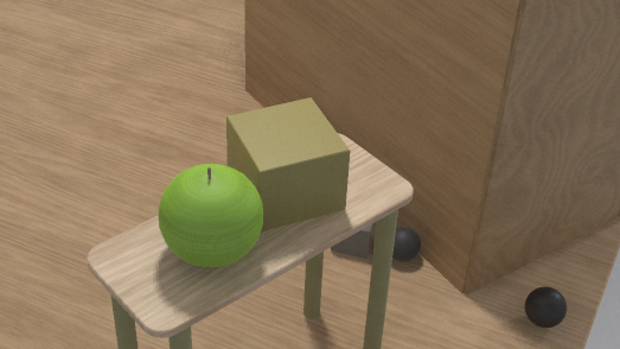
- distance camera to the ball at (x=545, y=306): 1023 mm
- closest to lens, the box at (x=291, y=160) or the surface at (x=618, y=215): The box at (x=291, y=160)
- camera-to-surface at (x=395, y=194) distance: 857 mm
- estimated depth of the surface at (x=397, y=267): 1110 mm
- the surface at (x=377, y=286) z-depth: 914 mm
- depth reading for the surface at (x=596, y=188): 1115 mm
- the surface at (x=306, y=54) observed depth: 1189 mm
